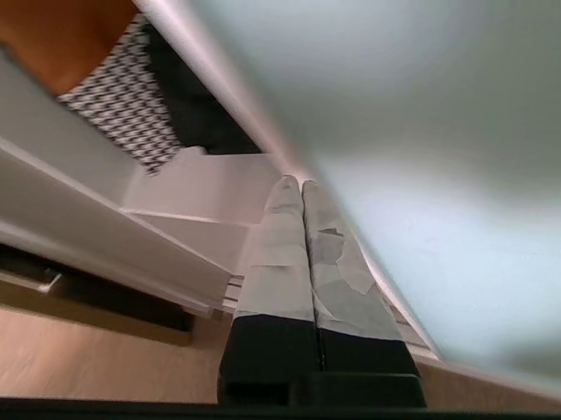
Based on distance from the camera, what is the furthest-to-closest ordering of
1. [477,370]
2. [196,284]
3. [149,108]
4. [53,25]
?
[196,284], [477,370], [149,108], [53,25]

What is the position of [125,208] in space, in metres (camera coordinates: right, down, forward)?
(-0.323, -0.003, 0.757)

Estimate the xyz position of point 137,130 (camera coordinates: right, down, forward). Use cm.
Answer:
(-26.4, -14.5, 67.2)

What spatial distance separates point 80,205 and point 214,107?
400mm

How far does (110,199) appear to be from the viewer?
2.432 ft

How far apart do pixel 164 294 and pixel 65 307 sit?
8.93 inches

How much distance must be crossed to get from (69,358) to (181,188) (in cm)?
118.3

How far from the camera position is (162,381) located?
120.1 centimetres

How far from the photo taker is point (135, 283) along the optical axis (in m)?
0.853

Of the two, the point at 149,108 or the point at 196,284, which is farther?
the point at 196,284

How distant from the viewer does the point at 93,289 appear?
39.12 inches

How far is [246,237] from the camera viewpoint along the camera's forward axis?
3.941ft

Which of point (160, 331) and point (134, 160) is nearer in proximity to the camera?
point (134, 160)

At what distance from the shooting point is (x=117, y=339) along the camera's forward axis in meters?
1.416

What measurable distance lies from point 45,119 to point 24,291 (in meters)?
0.382

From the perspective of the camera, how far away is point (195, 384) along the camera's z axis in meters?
1.152

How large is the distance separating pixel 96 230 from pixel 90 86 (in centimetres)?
29.9

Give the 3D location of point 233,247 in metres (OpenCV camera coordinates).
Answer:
(-0.147, 0.116, 1.142)

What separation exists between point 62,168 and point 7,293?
1.002 ft

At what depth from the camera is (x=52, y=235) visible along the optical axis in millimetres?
658

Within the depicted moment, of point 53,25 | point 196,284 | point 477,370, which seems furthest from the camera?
point 196,284

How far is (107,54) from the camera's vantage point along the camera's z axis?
1.866 feet
